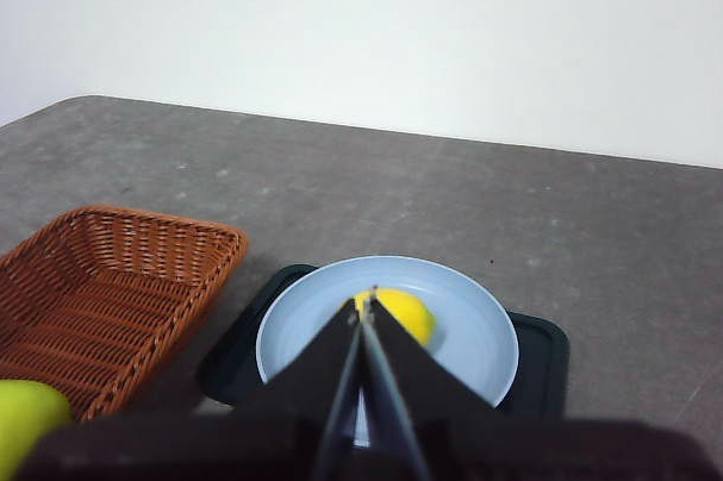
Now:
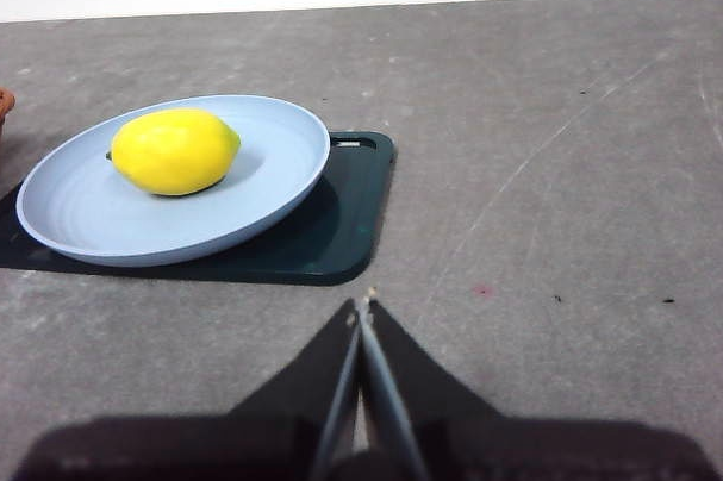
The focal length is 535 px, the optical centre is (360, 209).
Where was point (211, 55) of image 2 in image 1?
[382, 184]
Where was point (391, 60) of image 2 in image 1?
[553, 222]
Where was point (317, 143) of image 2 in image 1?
[500, 334]
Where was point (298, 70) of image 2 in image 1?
[464, 219]
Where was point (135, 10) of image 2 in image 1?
[310, 116]
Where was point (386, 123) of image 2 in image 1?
[555, 305]
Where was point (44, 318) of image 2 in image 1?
hidden
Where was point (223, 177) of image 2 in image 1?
hidden
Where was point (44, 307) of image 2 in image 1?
hidden
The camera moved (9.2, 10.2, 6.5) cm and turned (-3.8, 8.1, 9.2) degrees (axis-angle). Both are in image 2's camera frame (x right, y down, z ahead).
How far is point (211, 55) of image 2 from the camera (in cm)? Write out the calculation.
Same point in image 1: (382, 184)
Lens distortion: small
Corrected for the turn = (382, 184) rotated by (3.8, -8.1, -9.2) degrees = (299, 151)
Disparity in y = 151 − 55 = 96 px
Pixels from centre = 151 − 209 = -58 px
Depth = (focal length × move down − pixels from centre × move ahead) / disparity = (535 × 10.2 − (-58) × 6.5) / 96 = (5457 − (-377)) / 96 = 5834 / 96 = 60.8 cm
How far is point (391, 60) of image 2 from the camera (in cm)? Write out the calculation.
Same point in image 1: (553, 222)
Lens distortion: small
Corrected for the turn = (553, 222) rotated by (3.8, -8.1, -9.2) degrees = (469, 163)
Disparity in y = 163 − 60 = 103 px
Pixels from centre = 163 − 209 = -46 px
Depth = (focal length × move down − pixels from centre × move ahead) / disparity = (535 × 10.2 − (-46) × 6.5) / 103 = (5457 − (-299)) / 103 = 5756 / 103 = 55.9 cm
